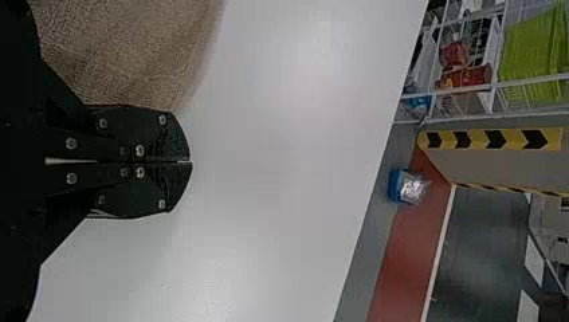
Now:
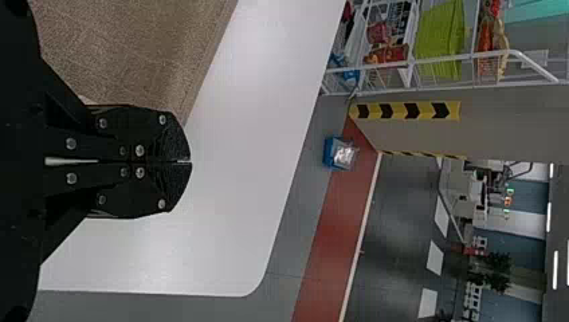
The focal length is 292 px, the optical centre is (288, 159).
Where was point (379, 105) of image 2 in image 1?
[453, 133]
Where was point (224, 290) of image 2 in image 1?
out of view
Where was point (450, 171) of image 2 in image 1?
[543, 208]
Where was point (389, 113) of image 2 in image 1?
[467, 142]
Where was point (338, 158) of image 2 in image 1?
[405, 192]
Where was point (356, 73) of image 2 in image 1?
[427, 99]
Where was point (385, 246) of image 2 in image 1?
[462, 294]
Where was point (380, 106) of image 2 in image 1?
[455, 134]
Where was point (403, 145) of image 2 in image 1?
[484, 178]
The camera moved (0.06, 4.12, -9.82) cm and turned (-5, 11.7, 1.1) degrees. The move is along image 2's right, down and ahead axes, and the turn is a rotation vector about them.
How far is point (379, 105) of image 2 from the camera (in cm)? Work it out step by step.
Same point in image 1: (453, 133)
Lens distortion: small
With the camera's turn undone = (453, 133) rotated by (5, -11.7, -1.1) degrees = (382, 108)
Shift in x = 382 - 379 = 3 px, too small to triangulate
Depth: about 223.6 cm
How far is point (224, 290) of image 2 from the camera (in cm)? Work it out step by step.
Same point in image 1: out of view, so can't triangulate
Depth: about 37.9 cm
